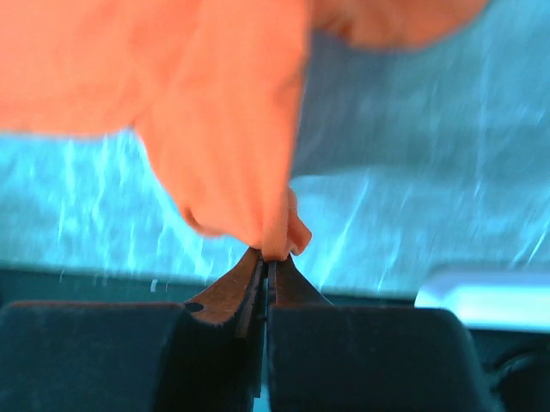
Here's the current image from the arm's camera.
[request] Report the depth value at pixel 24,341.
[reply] 32 mm
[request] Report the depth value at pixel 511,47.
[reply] 153 mm
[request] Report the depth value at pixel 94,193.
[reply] 260 mm
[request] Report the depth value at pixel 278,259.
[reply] 114 mm
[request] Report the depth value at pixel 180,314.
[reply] 36 mm
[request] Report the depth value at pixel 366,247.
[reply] 222 mm
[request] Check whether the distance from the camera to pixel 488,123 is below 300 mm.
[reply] yep
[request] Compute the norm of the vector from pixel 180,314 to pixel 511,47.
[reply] 185 mm
